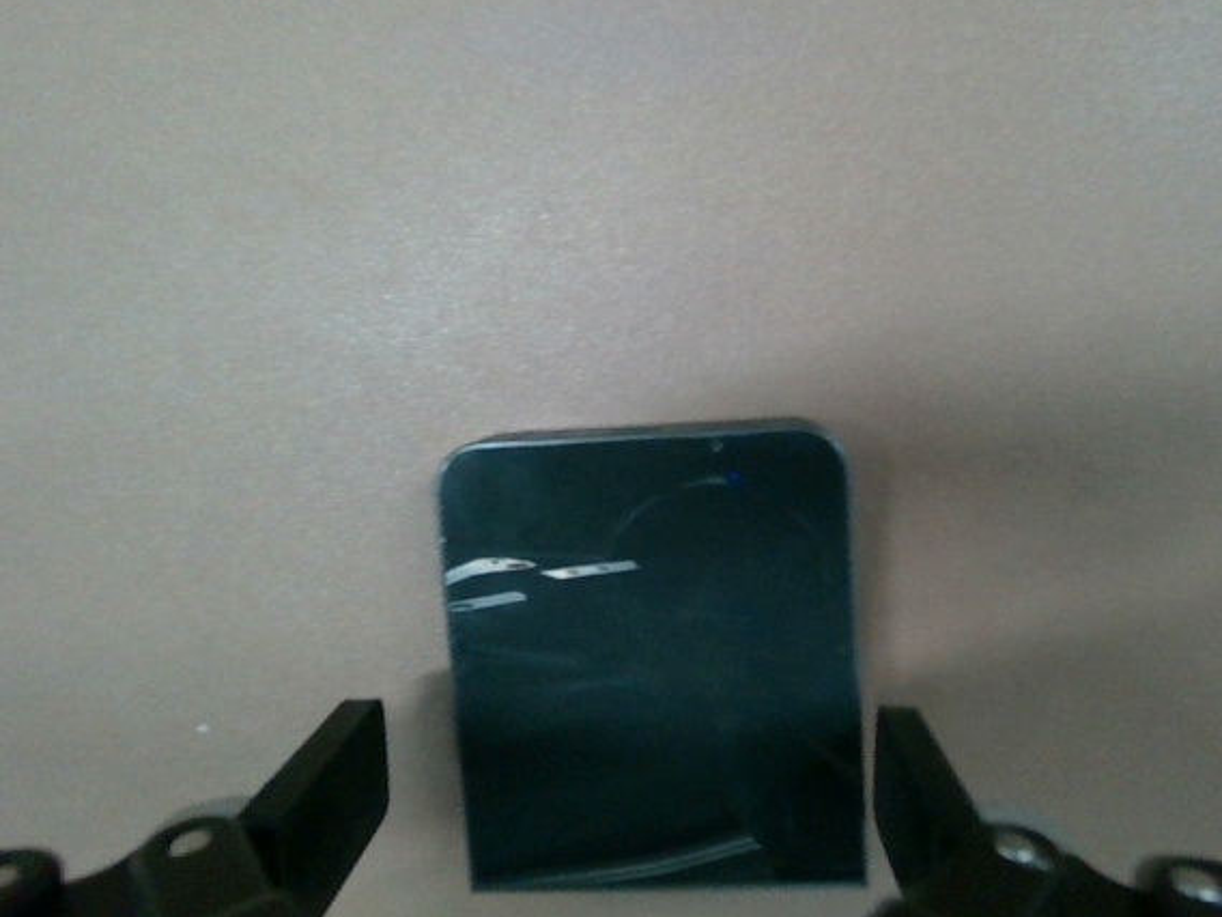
the phone width, estimated: 72 millimeters
